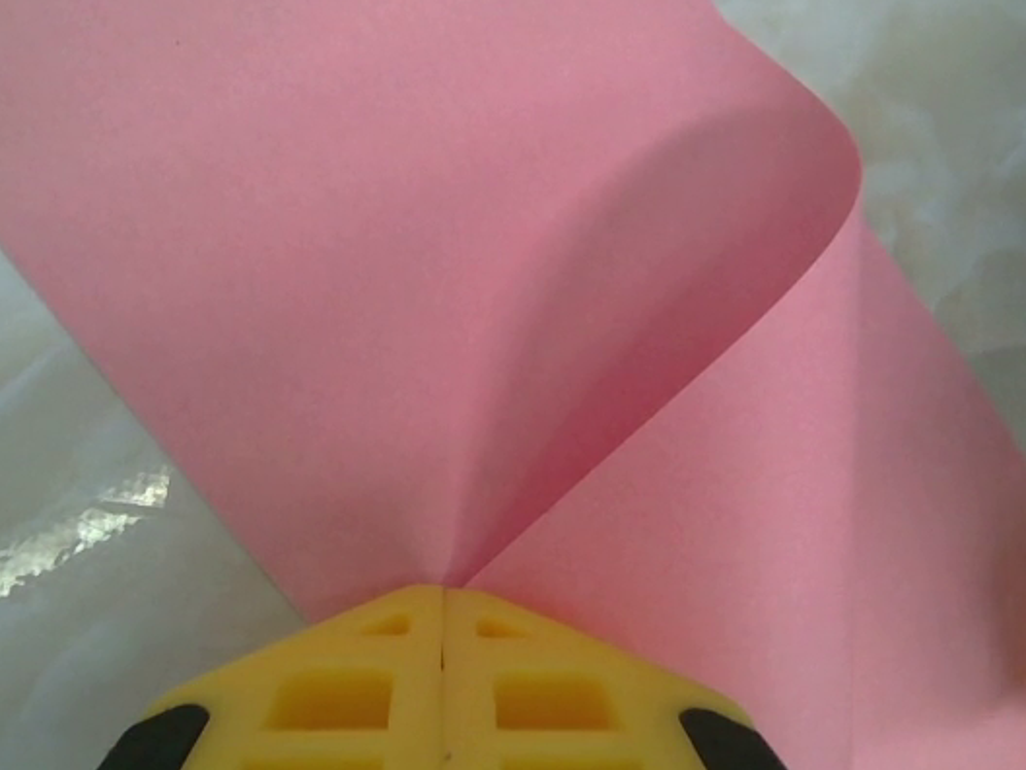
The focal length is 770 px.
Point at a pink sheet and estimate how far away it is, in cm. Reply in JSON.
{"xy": [478, 269], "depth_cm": 9.8}
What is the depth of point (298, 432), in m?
0.092
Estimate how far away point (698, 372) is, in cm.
10.2
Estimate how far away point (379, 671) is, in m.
0.070
